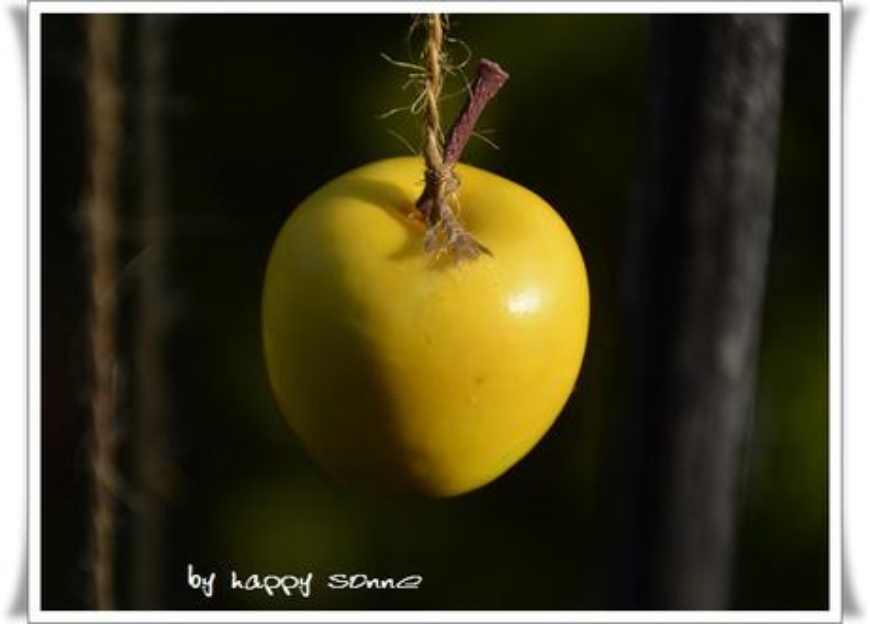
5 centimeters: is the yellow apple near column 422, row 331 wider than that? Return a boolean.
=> true
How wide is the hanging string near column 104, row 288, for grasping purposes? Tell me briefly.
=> roughly 0.4 centimeters
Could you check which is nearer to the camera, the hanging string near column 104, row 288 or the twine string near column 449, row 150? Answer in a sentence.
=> The closer one is the twine string.
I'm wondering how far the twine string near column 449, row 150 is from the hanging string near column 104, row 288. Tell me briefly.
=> 13.4 centimeters
